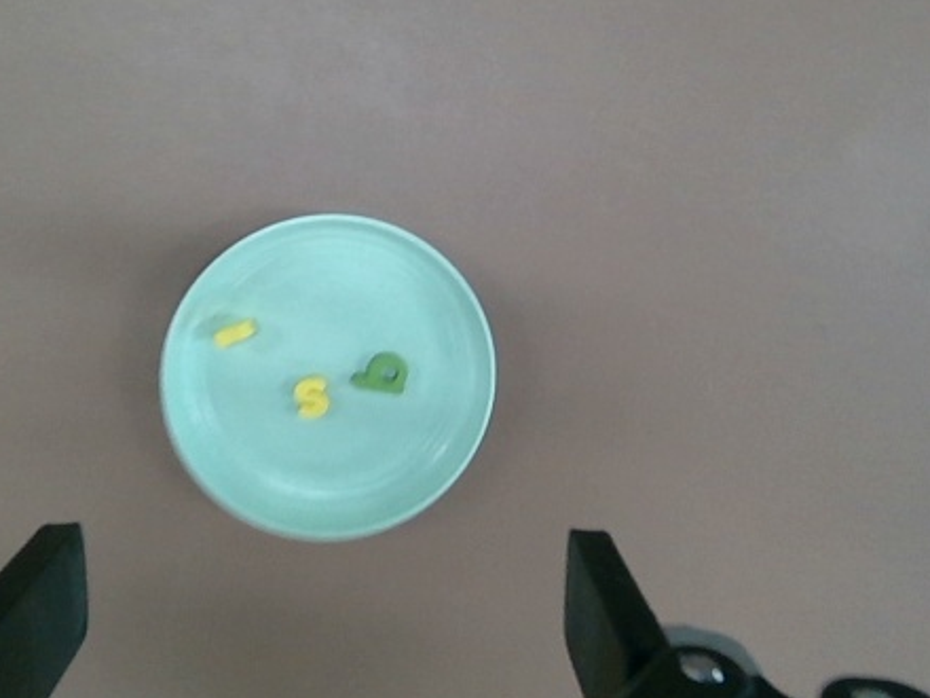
> Before I do anything, I need to know how wide the green plate is. (in cm) Leave out the unit.
20.0
